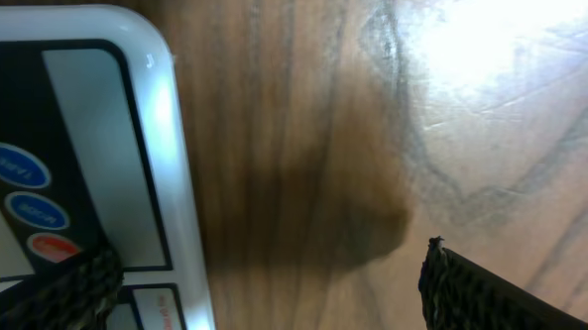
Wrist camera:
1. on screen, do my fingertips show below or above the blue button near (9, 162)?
Below.
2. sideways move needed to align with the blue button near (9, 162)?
63 millimeters left.
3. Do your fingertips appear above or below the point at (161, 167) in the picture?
Below.
